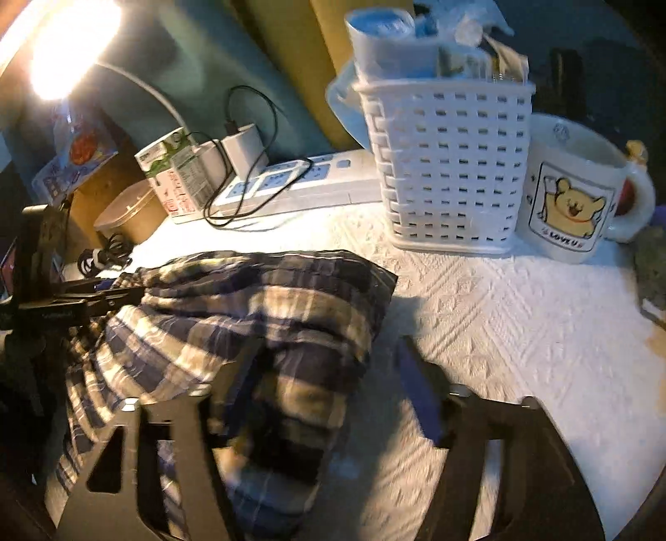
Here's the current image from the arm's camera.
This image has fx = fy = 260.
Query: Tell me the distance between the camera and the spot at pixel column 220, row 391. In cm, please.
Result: 7.6cm
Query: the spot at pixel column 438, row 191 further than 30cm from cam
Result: no
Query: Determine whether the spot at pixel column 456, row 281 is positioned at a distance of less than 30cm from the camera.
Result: yes
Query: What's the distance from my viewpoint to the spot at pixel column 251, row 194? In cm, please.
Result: 24.5cm
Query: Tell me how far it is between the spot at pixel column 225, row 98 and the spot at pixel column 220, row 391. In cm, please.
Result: 26.8cm
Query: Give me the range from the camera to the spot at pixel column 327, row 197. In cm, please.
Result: 23.0cm
